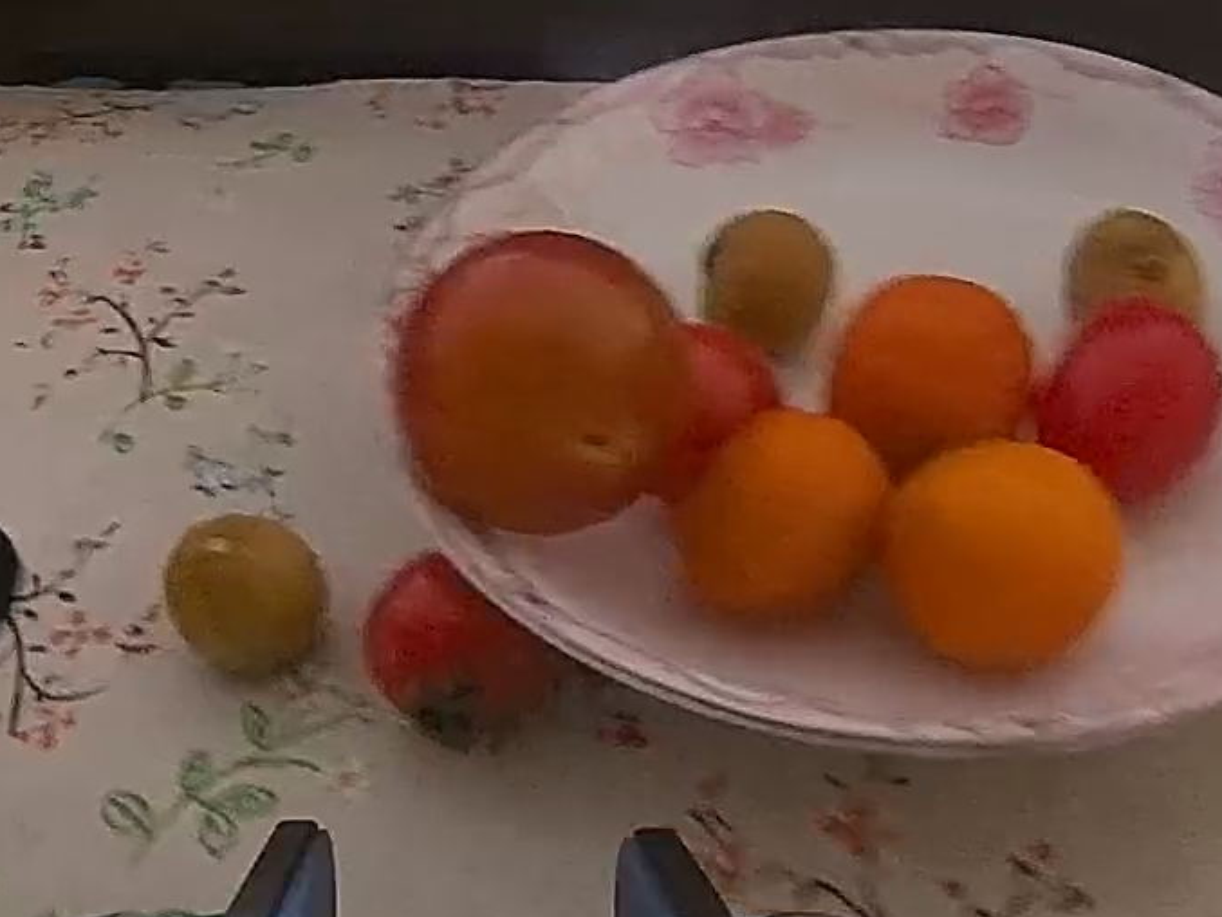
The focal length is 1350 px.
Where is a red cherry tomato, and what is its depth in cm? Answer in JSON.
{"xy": [731, 379], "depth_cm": 20.7}
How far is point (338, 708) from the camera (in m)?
0.214
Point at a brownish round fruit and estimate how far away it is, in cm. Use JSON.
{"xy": [773, 273], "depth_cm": 22.8}
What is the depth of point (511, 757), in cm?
20.2
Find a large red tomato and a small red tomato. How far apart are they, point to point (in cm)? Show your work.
Large red tomato: pixel (542, 363), depth ≈ 17.9 cm
Small red tomato: pixel (1134, 396), depth ≈ 18.7 cm
Gap across the image ≈ 9.2 cm
Depth gap = 18.7 - 17.9 = 0.8 cm
Total distance = √(gap across the image² + depth gap²) = √(9.2² + 0.8²) = 9.2 cm
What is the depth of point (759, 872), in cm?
18.0
